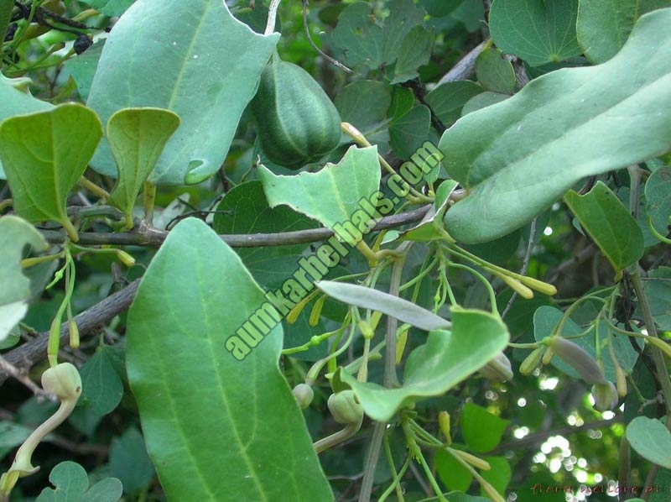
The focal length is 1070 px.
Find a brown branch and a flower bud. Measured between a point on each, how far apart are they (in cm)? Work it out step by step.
Brown branch: at (229, 239), depth ≈ 32.4 cm
Flower bud: at (578, 359), depth ≈ 28.5 cm
Offset across the image ≈ 10.2 cm
Depth offset = 32.4 − 28.5 = 3.9 cm
Straight-line distance = √(offset across the image² + depth offset²) = √(10.2² + 3.9²) = 10.9 cm
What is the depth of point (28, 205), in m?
0.292
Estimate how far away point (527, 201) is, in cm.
28.5
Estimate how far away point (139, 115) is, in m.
0.283
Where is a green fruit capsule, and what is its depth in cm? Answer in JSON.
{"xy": [293, 116], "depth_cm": 35.9}
